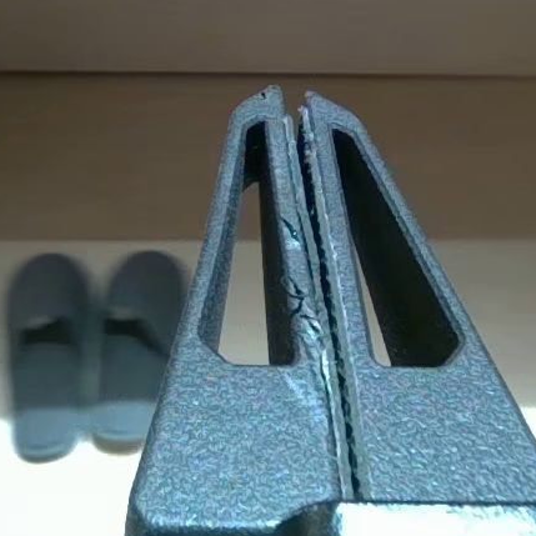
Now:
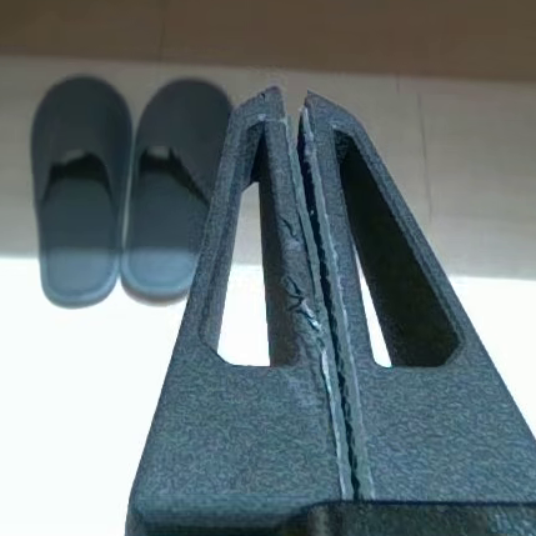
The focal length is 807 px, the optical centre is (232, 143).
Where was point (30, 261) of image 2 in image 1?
[0, 422]
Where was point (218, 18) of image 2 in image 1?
[172, 201]
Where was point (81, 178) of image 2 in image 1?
[50, 342]
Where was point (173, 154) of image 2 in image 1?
[135, 316]
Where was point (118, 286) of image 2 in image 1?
[84, 438]
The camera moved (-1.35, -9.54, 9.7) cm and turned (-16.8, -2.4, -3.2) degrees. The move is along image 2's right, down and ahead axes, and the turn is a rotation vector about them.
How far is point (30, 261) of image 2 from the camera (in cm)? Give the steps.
Match in image 1: (0, 422)
Lens distortion: small
Corrected for the turn = (0, 422) rotated by (16.8, 2.4, 3.2) degrees = (40, 162)
Shift in y = 162 − 261 = -99 px
Pixels from centre = 162 − 143 = 19 px
Depth = (focal length × move down − pixels from centre × move ahead) ÷ shift = (807 × (-9.54) − 19 × 9.7) ÷ (-99) = (-7698.78 − 184.3) ÷ (-99) = -7883.08 ÷ (-99) = 79.6 cm
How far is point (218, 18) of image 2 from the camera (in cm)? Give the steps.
Match in image 1: (172, 201)
Lens distortion: small
Corrected for the turn = (172, 201) rotated by (16.8, 2.4, 3.2) degrees = (209, -41)
Shift in y = -41 − 18 = -59 px
Pixels from centre = -41 − 143 = -184 px
Depth = (focal length × move down − pixels from centre × move ahead) ÷ shift = (807 × (-9.54) − (-184) × 9.7) ÷ (-59) = (-7698.78 − (-1784.8)) ÷ (-59) = -5913.98 ÷ (-59) = 100.2 cm
